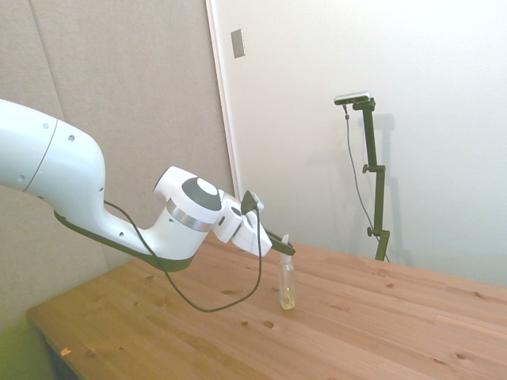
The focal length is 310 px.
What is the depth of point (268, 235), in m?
0.716
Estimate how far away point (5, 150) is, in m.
0.373
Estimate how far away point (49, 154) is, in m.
0.397
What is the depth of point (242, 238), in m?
0.626
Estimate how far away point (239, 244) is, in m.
0.629
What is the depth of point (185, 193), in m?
0.555
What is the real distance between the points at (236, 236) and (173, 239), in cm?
13.1
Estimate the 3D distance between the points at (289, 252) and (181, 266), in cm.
27.2
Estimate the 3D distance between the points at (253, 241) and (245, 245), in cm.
1.7
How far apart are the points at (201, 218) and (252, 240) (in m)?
0.124
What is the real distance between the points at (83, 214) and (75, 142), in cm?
11.0
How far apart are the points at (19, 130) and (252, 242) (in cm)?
41.5
